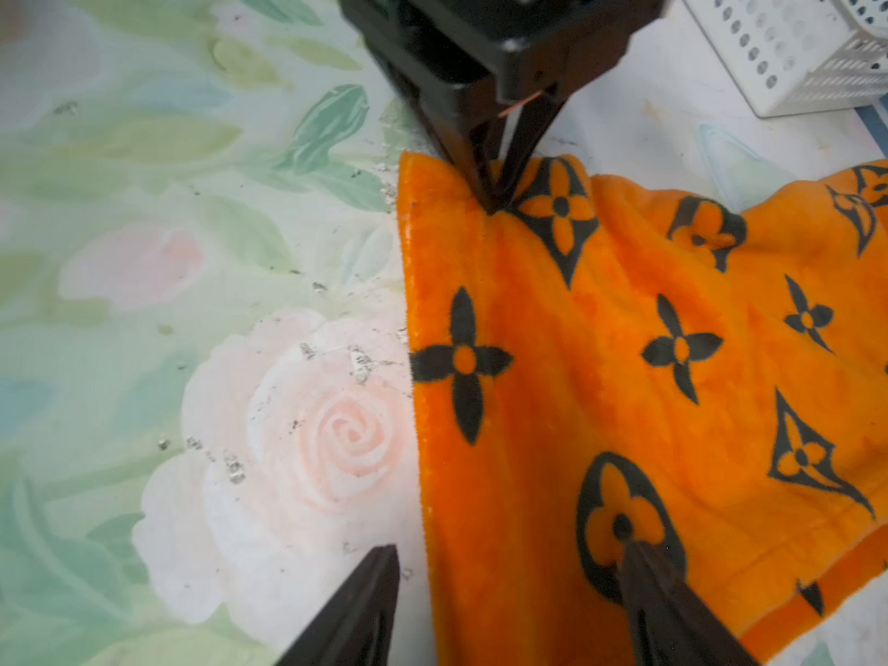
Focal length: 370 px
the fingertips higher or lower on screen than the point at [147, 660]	higher
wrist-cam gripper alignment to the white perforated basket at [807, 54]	9 inches to the right; 6 inches up
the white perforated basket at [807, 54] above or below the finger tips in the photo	above
